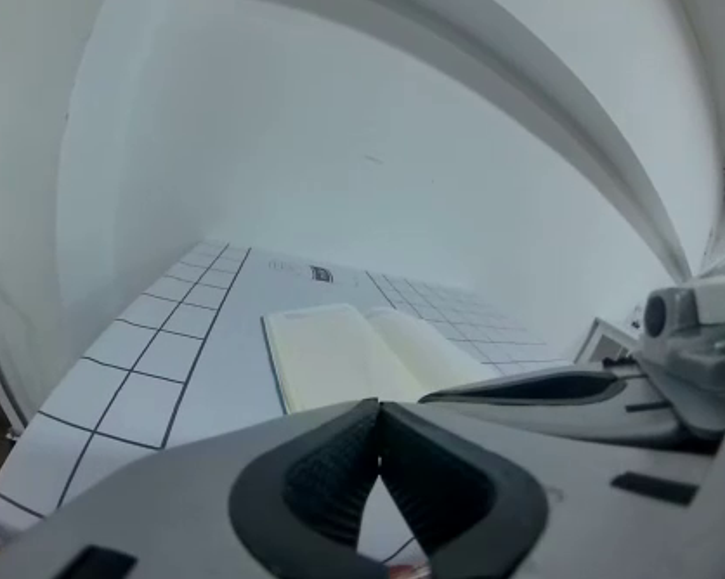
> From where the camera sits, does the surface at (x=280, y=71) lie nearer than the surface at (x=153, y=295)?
No
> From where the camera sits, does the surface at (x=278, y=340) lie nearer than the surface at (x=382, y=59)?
Yes
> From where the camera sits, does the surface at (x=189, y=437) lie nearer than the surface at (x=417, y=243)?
Yes
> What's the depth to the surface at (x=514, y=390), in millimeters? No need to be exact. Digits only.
107
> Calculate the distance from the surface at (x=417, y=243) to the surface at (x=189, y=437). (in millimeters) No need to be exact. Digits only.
660
